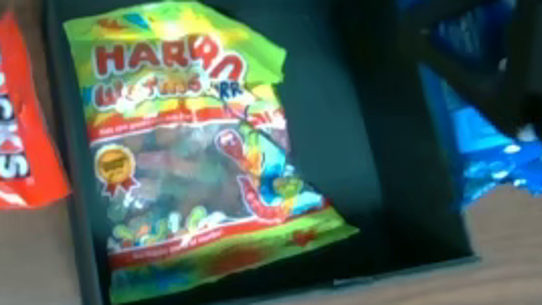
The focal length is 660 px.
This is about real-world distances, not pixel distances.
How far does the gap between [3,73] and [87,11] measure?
6.1cm

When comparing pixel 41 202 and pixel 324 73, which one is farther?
pixel 324 73

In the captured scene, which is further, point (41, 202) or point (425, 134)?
point (425, 134)

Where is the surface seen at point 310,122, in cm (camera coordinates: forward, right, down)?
(43.6, 2.3, -2.0)

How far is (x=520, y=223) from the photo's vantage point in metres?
0.468

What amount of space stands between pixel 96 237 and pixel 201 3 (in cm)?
15.3

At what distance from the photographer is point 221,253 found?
37.6 centimetres

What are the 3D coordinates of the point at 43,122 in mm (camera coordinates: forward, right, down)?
(354, -128, -17)

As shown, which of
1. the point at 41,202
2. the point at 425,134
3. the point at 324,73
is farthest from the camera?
the point at 324,73

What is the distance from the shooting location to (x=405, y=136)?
40.5 cm

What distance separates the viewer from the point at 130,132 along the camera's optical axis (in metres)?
0.378

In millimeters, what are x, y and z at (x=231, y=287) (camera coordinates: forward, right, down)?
(384, -24, 78)

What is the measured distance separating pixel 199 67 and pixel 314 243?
11.9 cm

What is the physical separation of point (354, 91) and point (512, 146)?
17.7 centimetres

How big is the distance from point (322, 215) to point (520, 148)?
0.448 feet

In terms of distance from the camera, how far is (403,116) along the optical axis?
1.321 feet

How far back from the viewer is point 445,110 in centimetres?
29.0

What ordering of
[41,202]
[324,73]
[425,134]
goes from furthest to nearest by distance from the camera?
1. [324,73]
2. [425,134]
3. [41,202]

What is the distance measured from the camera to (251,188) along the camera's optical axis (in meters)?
0.382

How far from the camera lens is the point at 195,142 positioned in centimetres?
38.2

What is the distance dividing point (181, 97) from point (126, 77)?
0.035 metres

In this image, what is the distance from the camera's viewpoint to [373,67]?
1.385ft
